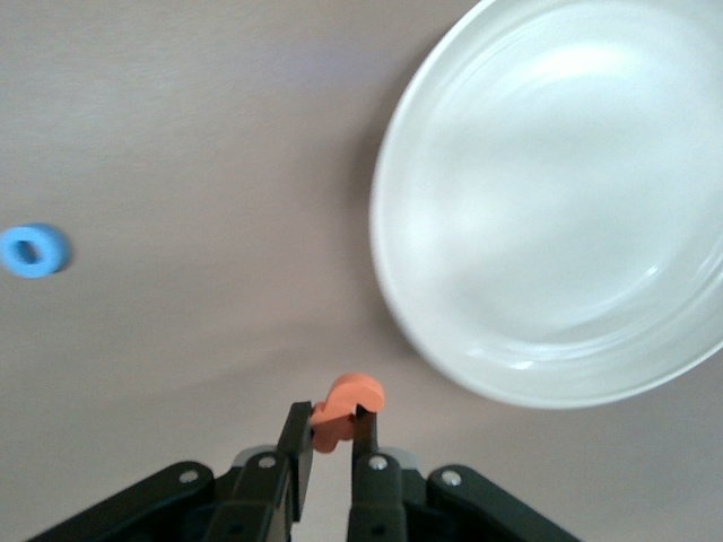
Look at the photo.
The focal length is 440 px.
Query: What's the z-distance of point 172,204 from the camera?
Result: Roughly 19.9 cm.
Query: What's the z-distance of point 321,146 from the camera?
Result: Roughly 19.3 cm.
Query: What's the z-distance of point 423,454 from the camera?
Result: Roughly 25.6 cm.
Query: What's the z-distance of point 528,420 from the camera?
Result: Roughly 25.1 cm.
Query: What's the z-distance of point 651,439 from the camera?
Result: Roughly 26.1 cm.
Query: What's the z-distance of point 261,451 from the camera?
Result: Roughly 12.6 cm.
